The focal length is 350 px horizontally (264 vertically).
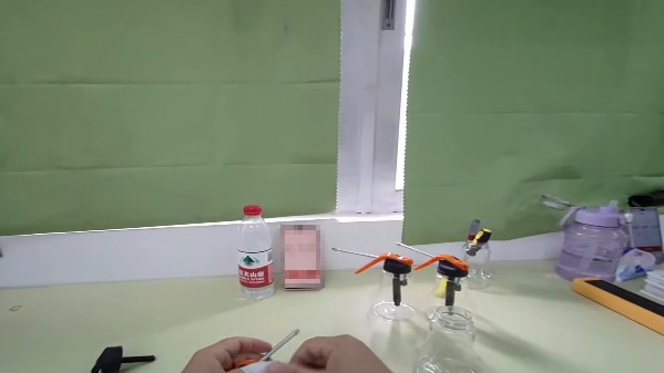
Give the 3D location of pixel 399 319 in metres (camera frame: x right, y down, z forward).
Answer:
(0.107, 0.285, 0.573)

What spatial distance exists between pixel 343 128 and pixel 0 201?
68.8cm

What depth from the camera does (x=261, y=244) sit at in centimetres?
62.0

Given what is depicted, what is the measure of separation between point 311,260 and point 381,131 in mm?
392

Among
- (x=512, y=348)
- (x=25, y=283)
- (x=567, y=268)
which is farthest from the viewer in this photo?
(x=567, y=268)

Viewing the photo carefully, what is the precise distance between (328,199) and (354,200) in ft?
0.386

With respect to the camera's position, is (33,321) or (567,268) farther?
(567,268)

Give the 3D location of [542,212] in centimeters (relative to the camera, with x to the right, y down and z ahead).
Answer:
(46.2, 8.2, 85.2)

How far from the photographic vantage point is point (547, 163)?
83.0cm

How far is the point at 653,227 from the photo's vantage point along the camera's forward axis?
2.967 ft

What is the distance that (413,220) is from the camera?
2.562 ft

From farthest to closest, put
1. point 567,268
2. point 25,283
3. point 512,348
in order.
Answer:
point 567,268, point 25,283, point 512,348

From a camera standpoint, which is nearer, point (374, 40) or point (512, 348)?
point (512, 348)

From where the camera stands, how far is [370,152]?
31.56 inches

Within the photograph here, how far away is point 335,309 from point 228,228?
26.1 centimetres

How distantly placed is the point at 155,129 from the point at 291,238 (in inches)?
14.39

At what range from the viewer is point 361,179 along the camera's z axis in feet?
2.667

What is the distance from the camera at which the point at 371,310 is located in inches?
23.42

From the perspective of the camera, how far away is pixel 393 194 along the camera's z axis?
84.0 centimetres

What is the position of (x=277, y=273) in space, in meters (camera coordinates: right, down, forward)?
(-0.108, 0.230, 0.678)

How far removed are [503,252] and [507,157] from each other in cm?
29.0

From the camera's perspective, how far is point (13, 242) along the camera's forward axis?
0.628 m

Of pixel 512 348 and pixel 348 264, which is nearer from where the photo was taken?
pixel 512 348
